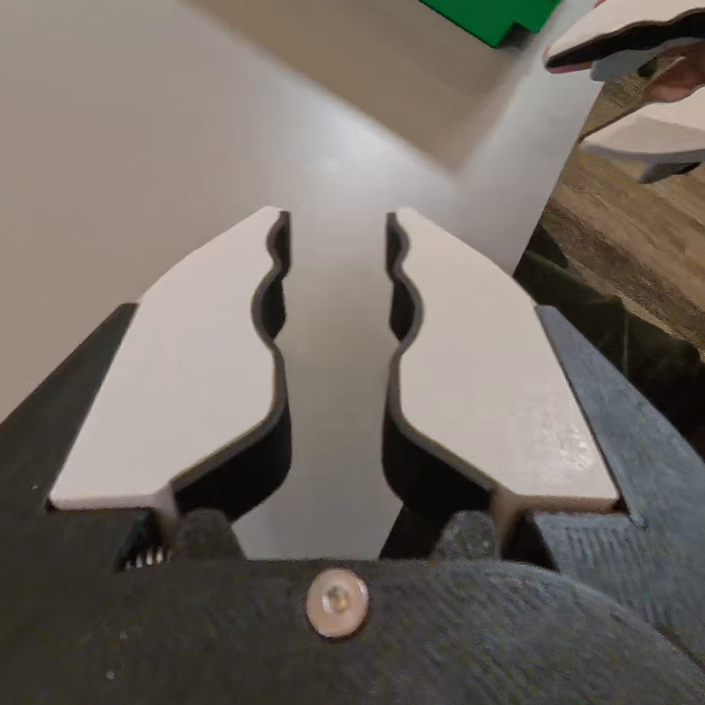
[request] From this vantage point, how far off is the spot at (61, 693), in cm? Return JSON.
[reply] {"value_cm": 5.1}
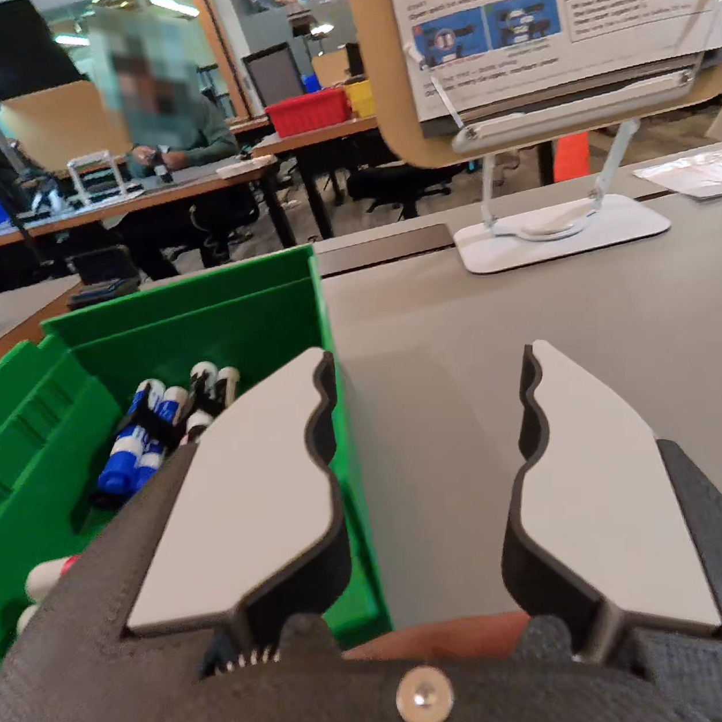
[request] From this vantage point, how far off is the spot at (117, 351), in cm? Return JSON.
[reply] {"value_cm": 41.0}
